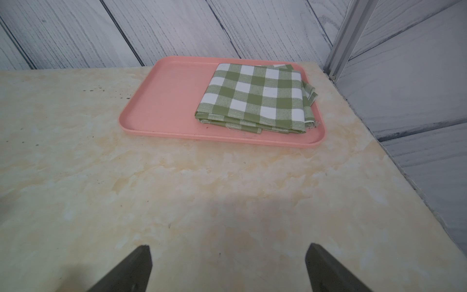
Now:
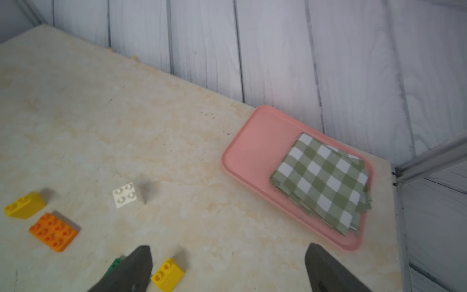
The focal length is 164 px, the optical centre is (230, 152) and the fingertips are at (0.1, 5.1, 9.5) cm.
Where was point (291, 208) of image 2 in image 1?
[234, 134]
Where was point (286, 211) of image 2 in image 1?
[227, 139]
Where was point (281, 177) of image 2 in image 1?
[207, 107]
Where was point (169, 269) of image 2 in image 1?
out of view
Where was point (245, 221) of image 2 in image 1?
[177, 177]
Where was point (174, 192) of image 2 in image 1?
[48, 193]
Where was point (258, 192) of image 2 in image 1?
[186, 137]
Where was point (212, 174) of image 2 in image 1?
[113, 146]
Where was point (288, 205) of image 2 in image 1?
[229, 134]
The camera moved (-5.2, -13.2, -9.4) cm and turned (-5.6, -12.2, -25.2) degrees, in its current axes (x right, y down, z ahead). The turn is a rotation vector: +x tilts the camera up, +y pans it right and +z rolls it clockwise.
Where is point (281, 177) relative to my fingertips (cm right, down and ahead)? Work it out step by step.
In image 1: (207, 107)
Lens distortion: small
With the camera's turn undone = (207, 107) rotated by (5.6, 12.2, 25.2) degrees = (267, 91)
Shift in y = 91 − 177 = -86 px
Pixels from centre = 91 − 152 = -61 px
Depth = (focal length × move down − pixels from centre × move ahead) / shift = (164 × (-13.2) − (-61) × (-9.4)) / (-86) = (-2164.8 − 573.4) / (-86) = -2738.2 / (-86) = 31.8 cm
Right of the camera ≈ 9.9 cm
Down from the camera ≈ 4.6 cm
Offset = (right, down, depth) − fingertips = (9.9, 4.6, 31.8) − (0.1, 5.1, 9.5) = (9.8, -0.5, 22.3) cm
If I closed now, would that point be between the fingertips? no
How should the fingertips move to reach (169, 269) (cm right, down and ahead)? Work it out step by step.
In image 1: out of view, so can't triangulate
Estimated depth ≈ 23.9 cm
Right of the camera ≈ -8.8 cm
Down from the camera ≈ 16.0 cm
Offset = (right, down, depth) − fingertips = (-8.8, 16.0, 23.9) − (0.1, 5.1, 9.5) = (-8.9, 10.9, 14.4) cm
If I closed now, would that point be between the fingertips? no
